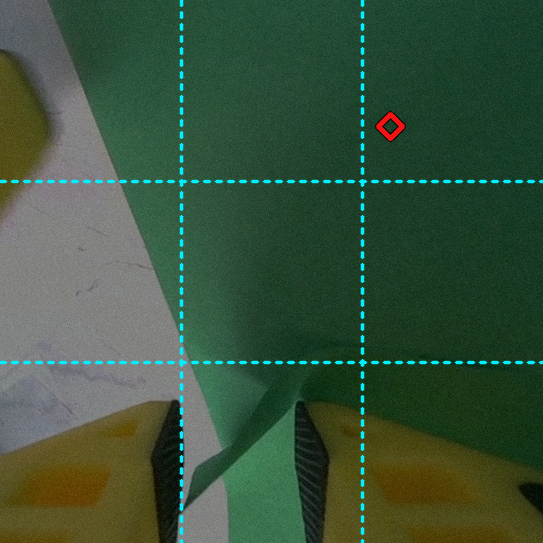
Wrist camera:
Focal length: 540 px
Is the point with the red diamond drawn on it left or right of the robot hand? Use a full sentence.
To grasp the point with the red diamond drawn on it, the jaws have to slide right.
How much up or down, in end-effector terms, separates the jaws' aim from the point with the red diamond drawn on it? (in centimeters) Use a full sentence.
In the gripper frame, the vertical correction needed to align with the point with the red diamond drawn on it is 5.6 cm up.
